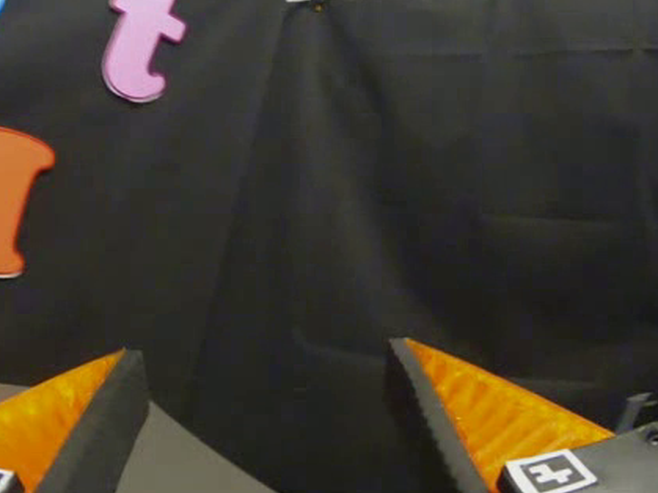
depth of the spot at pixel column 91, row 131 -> The depth is 101.8cm.
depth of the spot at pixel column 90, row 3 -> The depth is 91.9cm.
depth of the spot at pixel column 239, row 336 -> The depth is 131.3cm.
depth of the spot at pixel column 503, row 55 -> The depth is 106.9cm.
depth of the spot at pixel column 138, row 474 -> The depth is 40.5cm.
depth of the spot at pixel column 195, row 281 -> The depth is 132.6cm.
